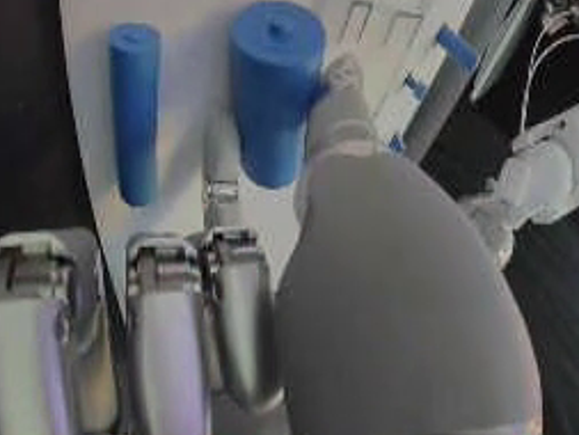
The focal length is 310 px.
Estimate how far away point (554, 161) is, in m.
0.318
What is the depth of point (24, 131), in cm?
7.5
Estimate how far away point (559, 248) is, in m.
1.365
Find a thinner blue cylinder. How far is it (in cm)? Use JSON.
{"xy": [136, 113], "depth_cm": 8.1}
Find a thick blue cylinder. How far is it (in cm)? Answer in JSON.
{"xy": [275, 88], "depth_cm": 10.5}
